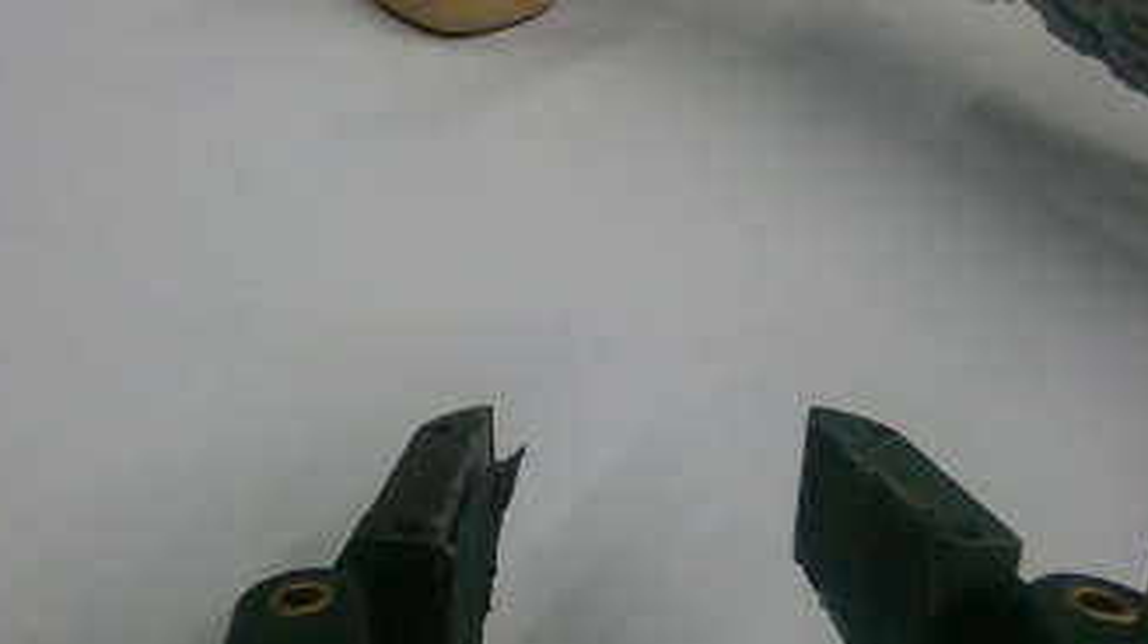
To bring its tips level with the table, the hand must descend 62 millimetres.
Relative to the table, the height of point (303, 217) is 0 millimetres.
